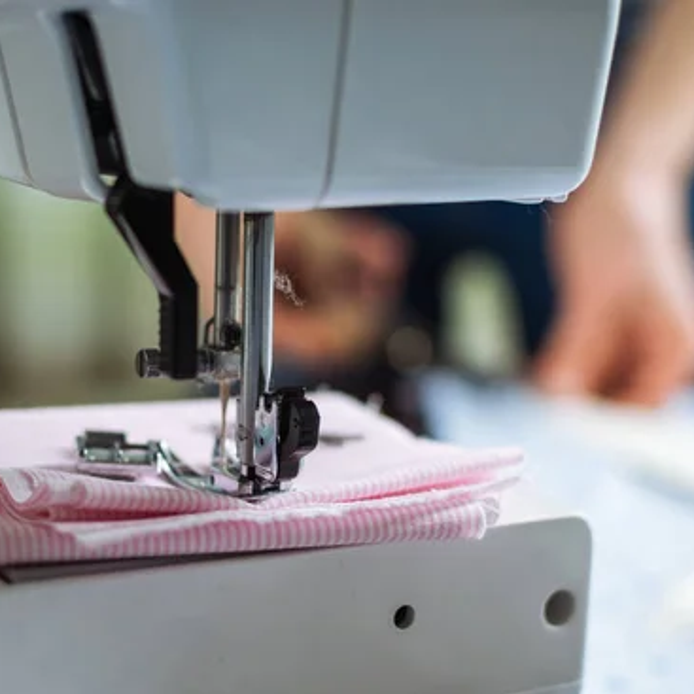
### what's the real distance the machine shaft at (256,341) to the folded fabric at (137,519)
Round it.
approximately 4 centimeters

